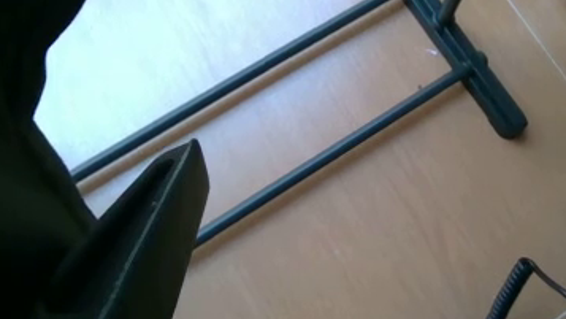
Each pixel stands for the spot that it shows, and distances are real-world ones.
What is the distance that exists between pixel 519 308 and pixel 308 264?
0.962 feet

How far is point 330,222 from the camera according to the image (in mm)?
709

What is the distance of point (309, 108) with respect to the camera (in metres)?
0.758

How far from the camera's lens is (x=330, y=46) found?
30.74 inches

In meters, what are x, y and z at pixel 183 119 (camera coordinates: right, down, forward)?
(-0.136, -0.055, 0.757)

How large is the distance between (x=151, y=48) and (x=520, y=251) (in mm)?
604

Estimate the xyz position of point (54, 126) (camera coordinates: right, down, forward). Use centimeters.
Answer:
(-31.1, -4.5, 77.3)

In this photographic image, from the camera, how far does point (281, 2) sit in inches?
31.41

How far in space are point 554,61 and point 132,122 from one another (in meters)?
0.631

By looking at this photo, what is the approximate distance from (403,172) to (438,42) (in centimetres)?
20.6

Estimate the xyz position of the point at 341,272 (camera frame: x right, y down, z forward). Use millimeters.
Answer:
(79, 151, 688)

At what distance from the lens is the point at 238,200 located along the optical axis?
0.730m

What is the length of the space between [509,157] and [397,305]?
269mm

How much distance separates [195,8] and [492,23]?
0.452 m

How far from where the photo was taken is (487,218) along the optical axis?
69.3cm

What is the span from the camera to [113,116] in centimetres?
77.0

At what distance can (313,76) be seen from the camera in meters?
0.771

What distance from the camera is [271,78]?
776 millimetres
